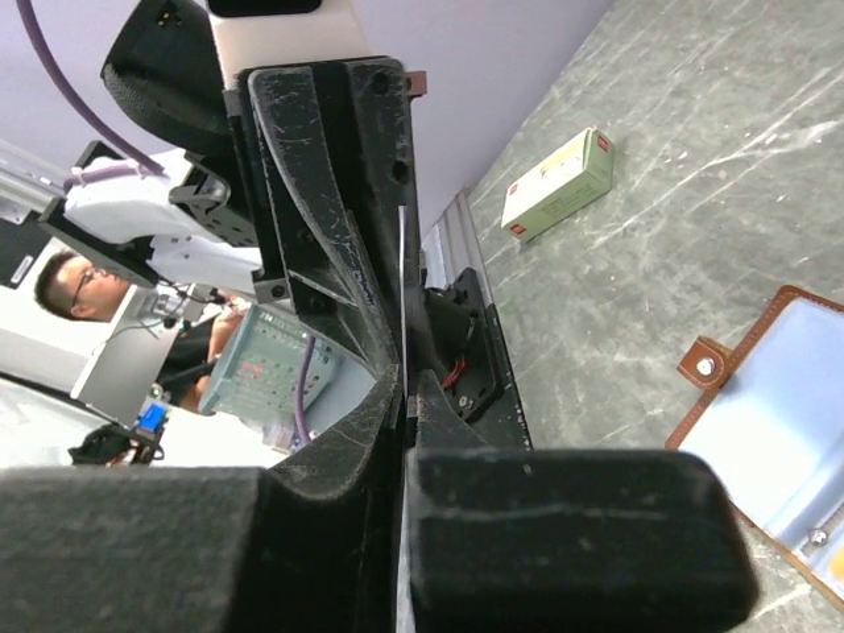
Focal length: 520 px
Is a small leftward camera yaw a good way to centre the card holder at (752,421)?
no

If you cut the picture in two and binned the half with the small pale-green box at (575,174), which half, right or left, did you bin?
right

